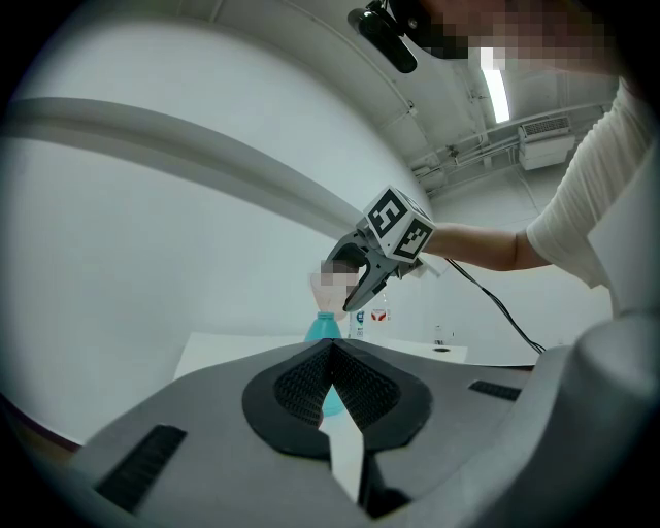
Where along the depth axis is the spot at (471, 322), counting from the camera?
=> ~176.5 cm.
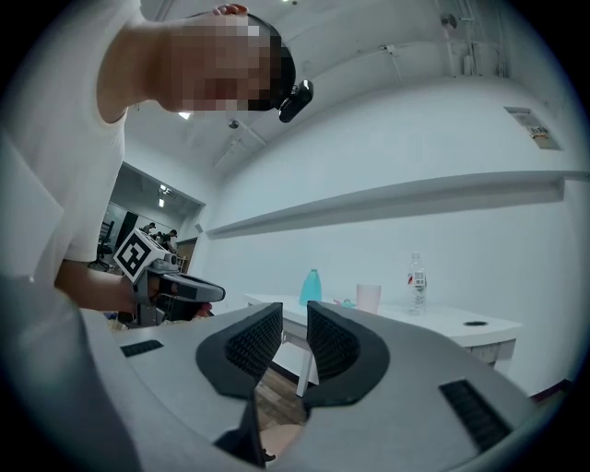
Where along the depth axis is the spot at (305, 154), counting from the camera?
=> ~151.6 cm.
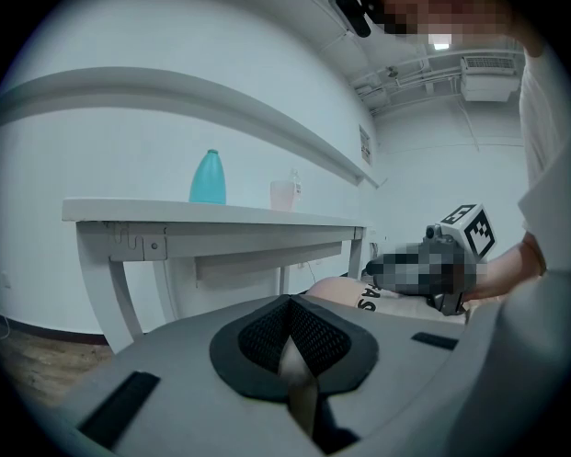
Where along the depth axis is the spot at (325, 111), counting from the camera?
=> ~113.1 cm.
